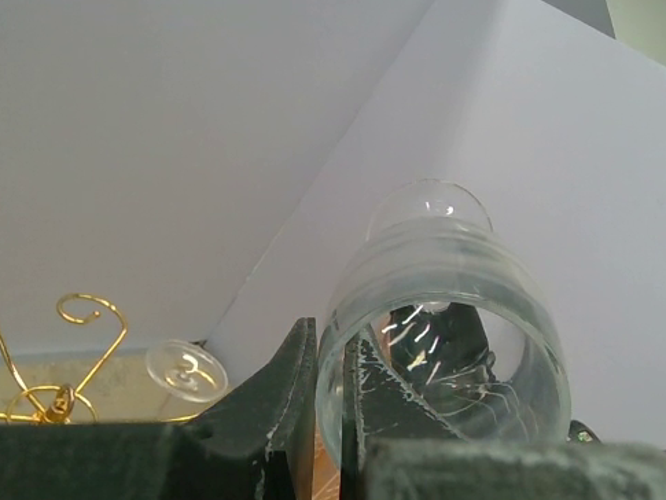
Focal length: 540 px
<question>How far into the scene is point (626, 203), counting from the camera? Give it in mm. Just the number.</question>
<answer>806</answer>
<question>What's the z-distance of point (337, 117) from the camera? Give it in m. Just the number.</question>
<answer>1.01</answer>
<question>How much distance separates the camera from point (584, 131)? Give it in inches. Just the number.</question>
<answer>33</answer>
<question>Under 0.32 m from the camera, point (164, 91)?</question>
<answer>No.</answer>
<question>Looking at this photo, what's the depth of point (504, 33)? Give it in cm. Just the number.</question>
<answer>91</answer>
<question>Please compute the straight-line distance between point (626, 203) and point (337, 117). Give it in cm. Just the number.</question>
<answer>53</answer>
